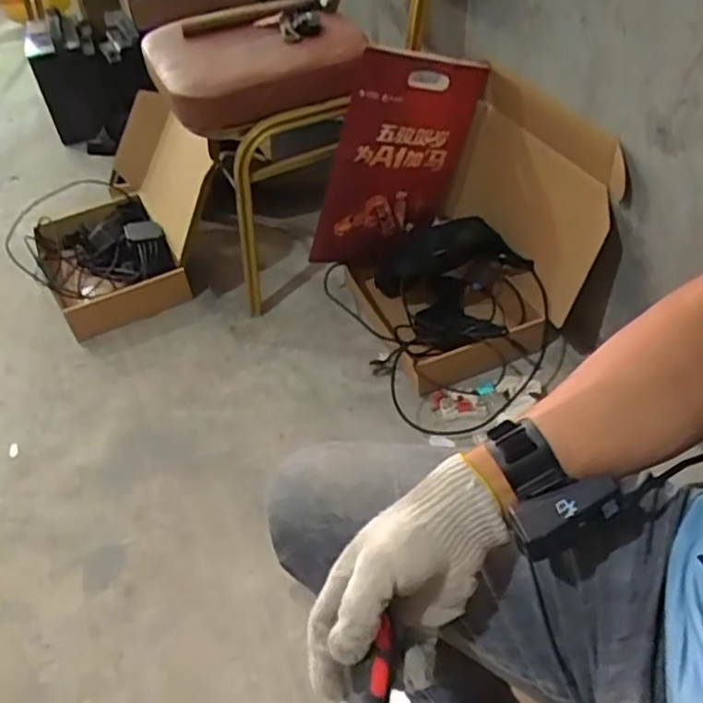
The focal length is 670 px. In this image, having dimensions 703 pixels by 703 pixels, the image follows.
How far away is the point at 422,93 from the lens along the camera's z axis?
116.7 cm

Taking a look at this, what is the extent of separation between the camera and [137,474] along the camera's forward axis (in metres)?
1.10

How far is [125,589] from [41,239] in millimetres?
689

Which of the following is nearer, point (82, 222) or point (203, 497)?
point (203, 497)

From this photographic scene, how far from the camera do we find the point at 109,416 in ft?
3.76

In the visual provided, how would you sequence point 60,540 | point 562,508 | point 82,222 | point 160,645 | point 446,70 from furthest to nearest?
point 82,222 > point 446,70 > point 60,540 > point 160,645 > point 562,508

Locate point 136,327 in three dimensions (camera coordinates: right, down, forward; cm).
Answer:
(-41.8, -4.6, 130.3)

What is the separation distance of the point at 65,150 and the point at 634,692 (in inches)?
57.17

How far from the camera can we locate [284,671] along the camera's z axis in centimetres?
90.3

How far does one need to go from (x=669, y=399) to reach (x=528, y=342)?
0.80 meters

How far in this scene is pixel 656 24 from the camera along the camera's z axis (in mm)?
897

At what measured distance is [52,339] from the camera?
1256 mm

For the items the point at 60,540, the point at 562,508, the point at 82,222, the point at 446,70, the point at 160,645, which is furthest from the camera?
the point at 82,222

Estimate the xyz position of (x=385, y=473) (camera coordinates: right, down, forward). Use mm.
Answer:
(29, 104, 570)

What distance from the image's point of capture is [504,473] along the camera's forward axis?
0.45m

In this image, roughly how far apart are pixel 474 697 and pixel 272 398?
0.69m

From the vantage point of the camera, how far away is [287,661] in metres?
0.91

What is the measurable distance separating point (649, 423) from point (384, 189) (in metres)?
0.91

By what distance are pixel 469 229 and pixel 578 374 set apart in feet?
2.57

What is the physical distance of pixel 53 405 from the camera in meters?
1.19

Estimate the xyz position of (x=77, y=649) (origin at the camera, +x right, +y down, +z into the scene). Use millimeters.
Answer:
(-380, 415, 933)

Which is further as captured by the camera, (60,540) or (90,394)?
(90,394)

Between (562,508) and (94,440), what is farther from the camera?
(94,440)
